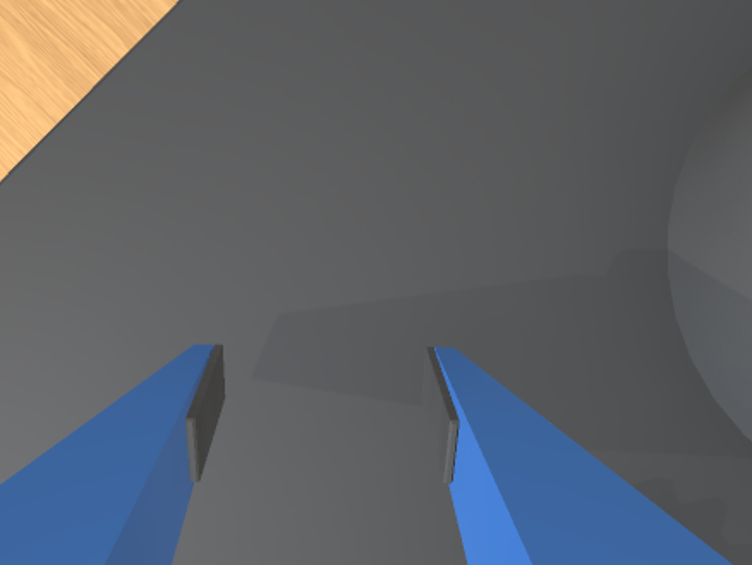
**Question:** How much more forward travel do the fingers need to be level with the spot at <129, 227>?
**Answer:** roughly 21 millimeters

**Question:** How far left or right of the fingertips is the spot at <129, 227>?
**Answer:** left by 45 millimeters

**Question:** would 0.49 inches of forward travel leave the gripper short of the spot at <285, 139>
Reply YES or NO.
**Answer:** YES

